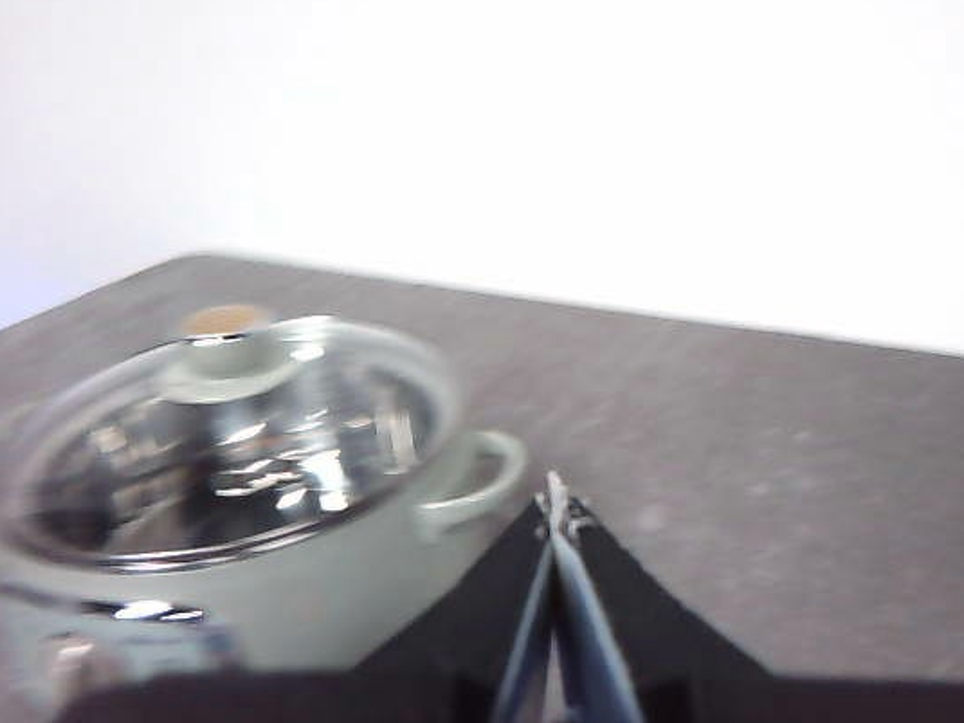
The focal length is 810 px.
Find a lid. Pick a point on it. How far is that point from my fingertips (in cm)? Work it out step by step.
Where the fingertips would meet: pixel (555, 516), depth ≈ 13.4 cm
Lid: pixel (247, 433), depth ≈ 50.1 cm
Forward = object depth - fingertip depth = 50.1 - 13.4 = 36.7 cm
Right of the fingertips ≈ -19.0 cm
Down from the fingertips ≈ 2.0 cm
Total distance = √(forward² + right² + down²) = √(36.7² + (-19.0)² + 2.0²) = 41.4 cm
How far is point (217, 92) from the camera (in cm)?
97.0
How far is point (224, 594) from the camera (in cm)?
34.1
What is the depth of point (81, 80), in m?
1.035
